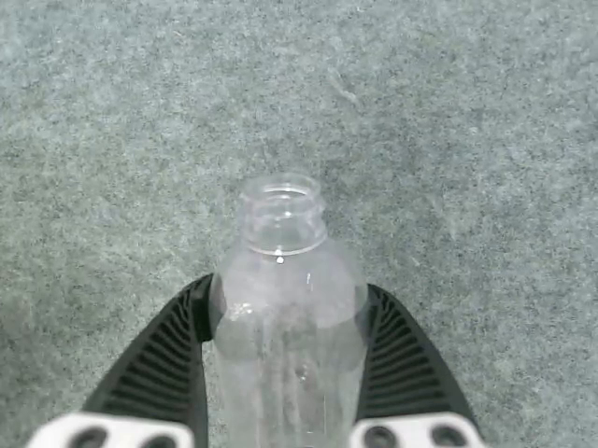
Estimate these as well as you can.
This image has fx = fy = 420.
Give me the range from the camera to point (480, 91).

274mm

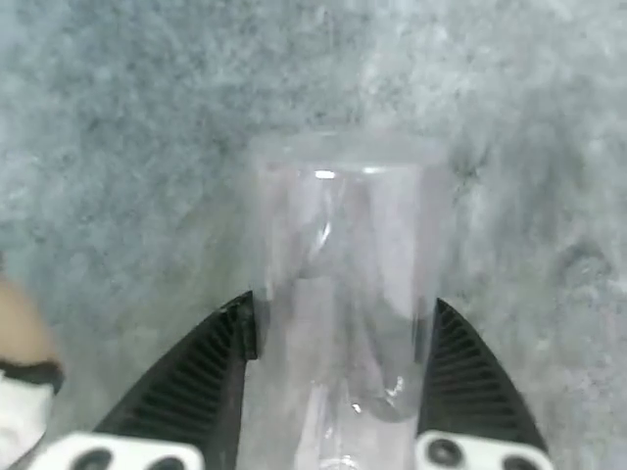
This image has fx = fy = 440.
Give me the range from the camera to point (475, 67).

114mm

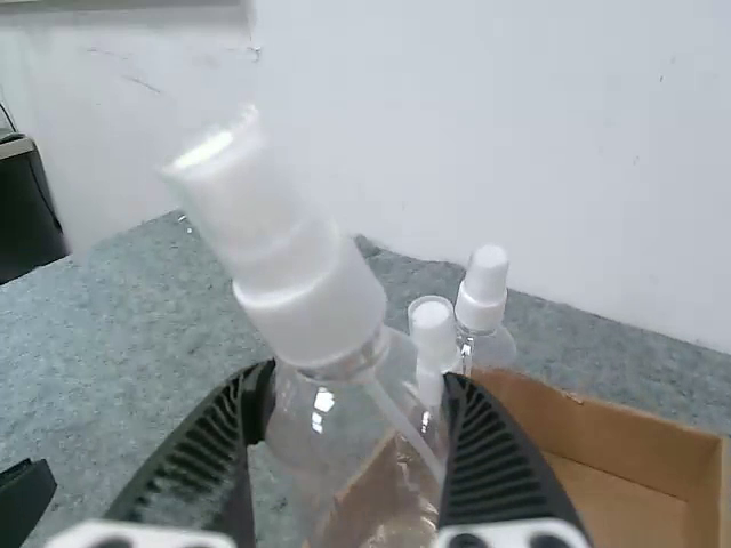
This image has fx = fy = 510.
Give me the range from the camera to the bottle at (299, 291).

90mm

